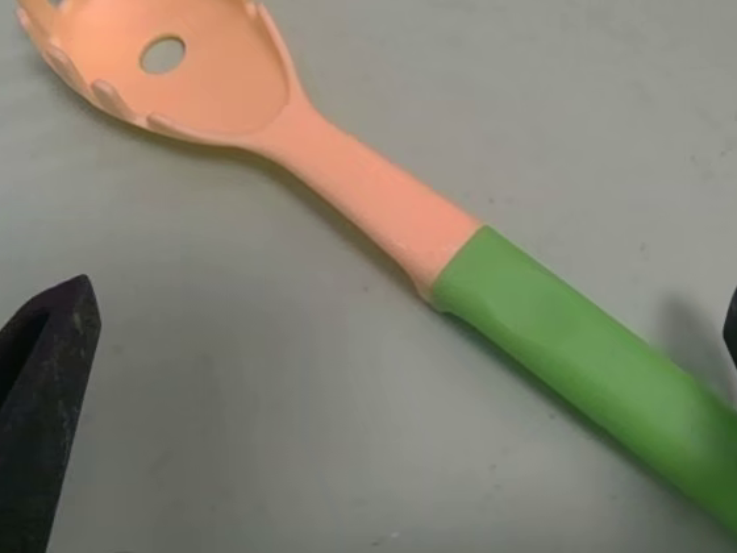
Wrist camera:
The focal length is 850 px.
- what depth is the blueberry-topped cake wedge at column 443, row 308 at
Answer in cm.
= not in the image
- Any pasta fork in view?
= yes
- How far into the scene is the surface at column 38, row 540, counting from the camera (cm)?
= 9.4
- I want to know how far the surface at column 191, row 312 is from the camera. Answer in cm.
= 15.2
